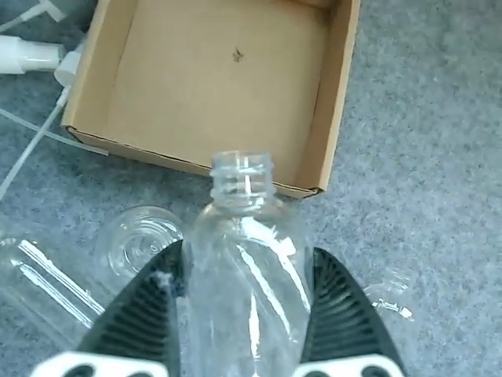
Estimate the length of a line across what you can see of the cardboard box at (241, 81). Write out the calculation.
Physical size ~ 15.5 cm
Endpoints: (83, 52), (344, 101)
Size in the image = sqrt((344 - 83)**2 + (101 - 52)**2) = 266 px
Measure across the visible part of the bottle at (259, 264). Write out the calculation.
Physical size ~ 4.1 cm
Endpoints: (184, 264), (312, 264)
Size in the image = 312 - 184 = 128 px
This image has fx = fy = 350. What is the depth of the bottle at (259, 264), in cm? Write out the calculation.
Distance = focal length * physical size / size in the image = 350 * 4.1 / 128 = 11.2 cm
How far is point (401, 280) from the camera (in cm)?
25.2
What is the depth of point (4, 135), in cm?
22.5
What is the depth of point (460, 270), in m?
0.26
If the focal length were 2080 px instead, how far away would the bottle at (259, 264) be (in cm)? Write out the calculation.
Distance = focal length * physical size / size in the image = 2080 * 4.1 / 128 = 66.6 cm
